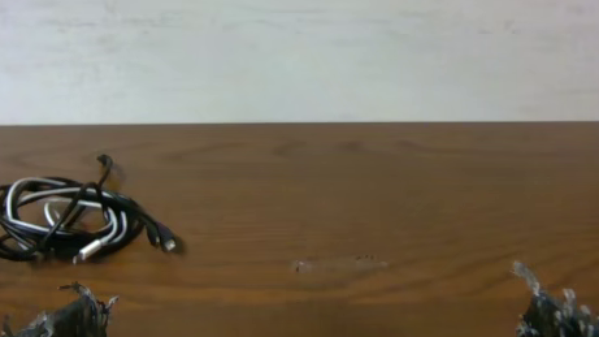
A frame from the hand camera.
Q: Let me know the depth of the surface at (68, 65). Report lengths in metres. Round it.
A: 0.58m
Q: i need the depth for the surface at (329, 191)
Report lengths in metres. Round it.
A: 0.46m
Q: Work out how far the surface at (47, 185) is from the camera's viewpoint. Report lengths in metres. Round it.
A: 0.39m
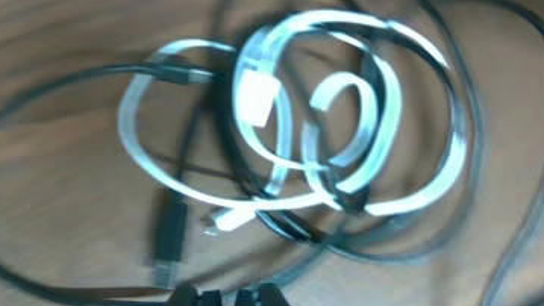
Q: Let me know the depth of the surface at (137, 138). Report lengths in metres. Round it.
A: 0.25m
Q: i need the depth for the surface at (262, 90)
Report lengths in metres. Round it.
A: 0.26m
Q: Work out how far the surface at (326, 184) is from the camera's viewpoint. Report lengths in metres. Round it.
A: 0.26m
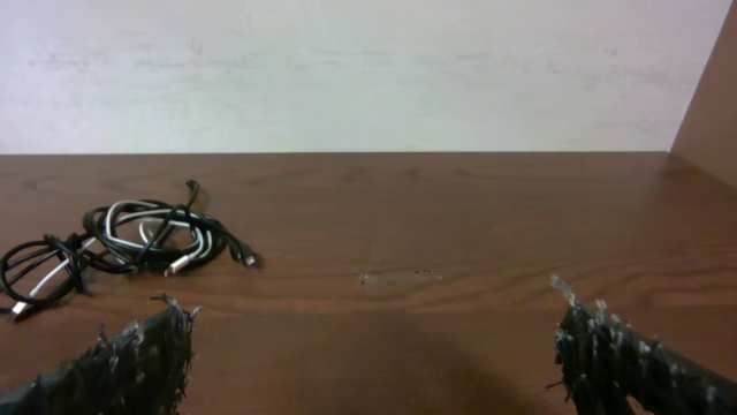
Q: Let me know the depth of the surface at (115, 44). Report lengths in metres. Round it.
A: 0.53m
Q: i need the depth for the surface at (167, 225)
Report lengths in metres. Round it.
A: 0.39m
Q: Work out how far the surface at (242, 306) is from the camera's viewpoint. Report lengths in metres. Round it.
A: 0.33m
